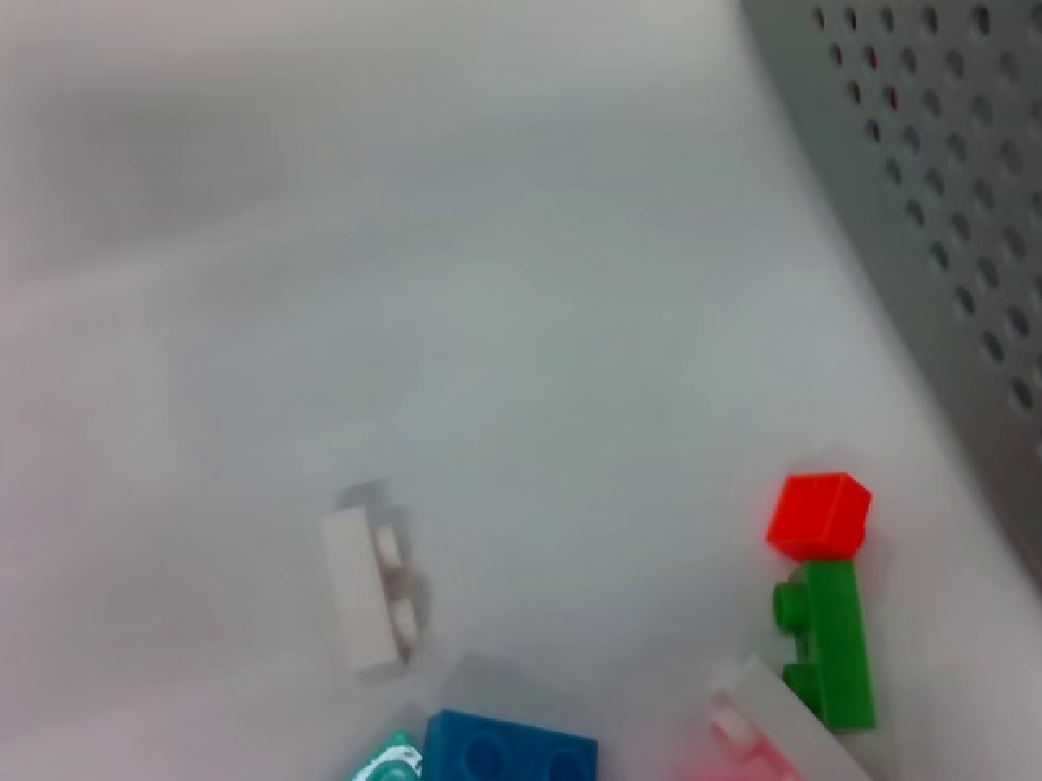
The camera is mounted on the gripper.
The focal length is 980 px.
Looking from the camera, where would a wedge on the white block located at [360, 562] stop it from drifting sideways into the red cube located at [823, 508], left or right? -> right
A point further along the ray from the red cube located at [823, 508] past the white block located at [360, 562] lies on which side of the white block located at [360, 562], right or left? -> left
